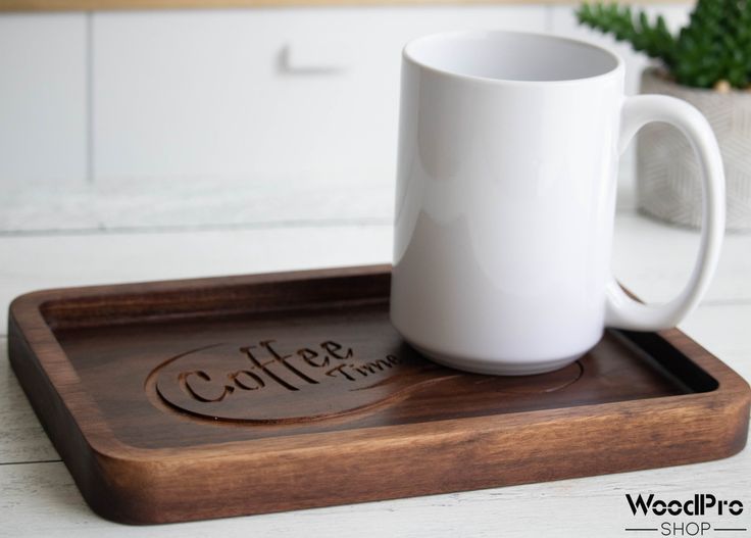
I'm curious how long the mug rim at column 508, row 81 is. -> 8.5 cm
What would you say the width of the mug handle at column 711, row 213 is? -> 4.8 cm
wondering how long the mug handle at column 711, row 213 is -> 8.8 cm
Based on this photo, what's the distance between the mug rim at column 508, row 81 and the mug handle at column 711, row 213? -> 9.6 cm
